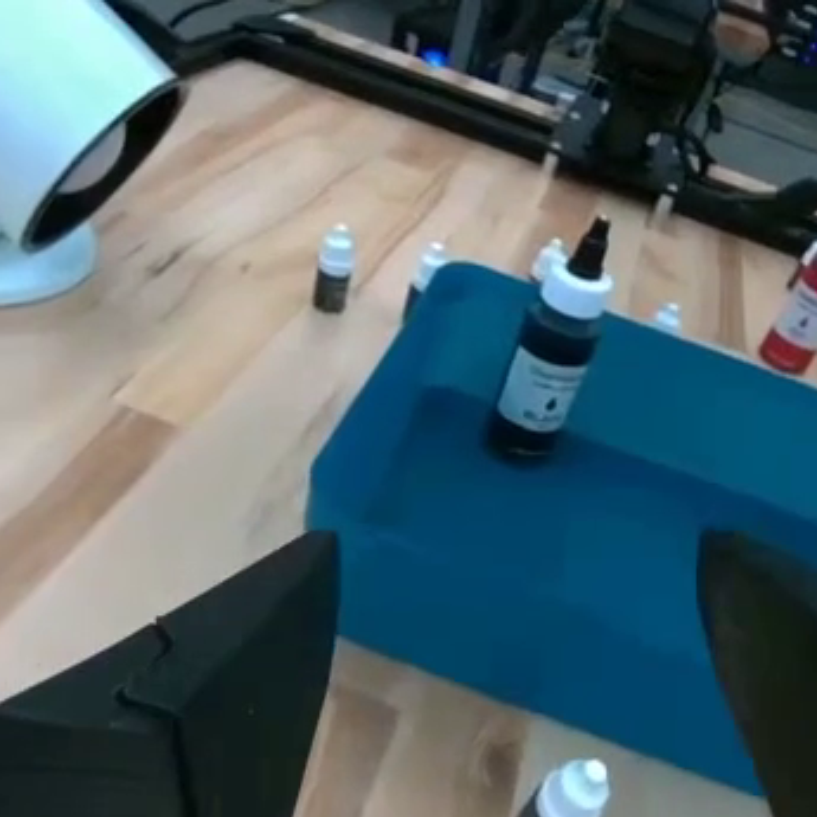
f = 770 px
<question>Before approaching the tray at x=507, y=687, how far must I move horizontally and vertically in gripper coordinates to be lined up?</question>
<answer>right 0.3 inches / down 4.8 inches</answer>
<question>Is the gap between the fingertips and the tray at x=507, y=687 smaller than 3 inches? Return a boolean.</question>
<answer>false</answer>
